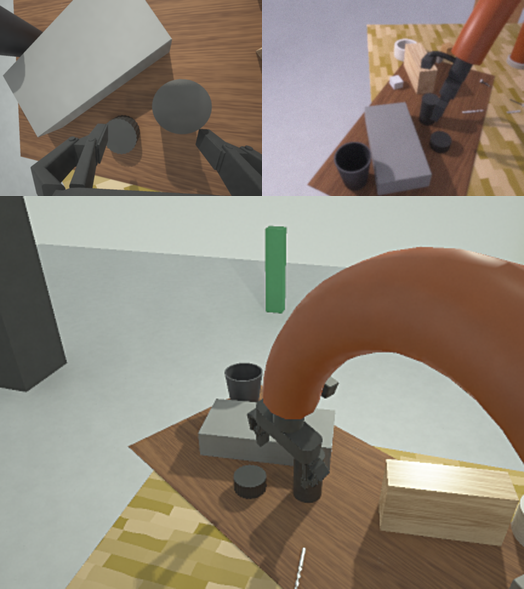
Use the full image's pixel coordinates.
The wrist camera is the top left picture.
Prompt: Moving forward 4.3 inches along where it's aimed, does the hand stay short of the cap near (122, 134)? Answer yes or no.
Response: no

Prompt: Determine whether the gripper is lined up with the box near (84, 59) to a tolerance of 2 inches. Answer yes or no.
Response: no

Prompt: Find the gripper-frame vertical offset from the pointing axis to the cup near (15, 34).
Response: 4.4 inches up

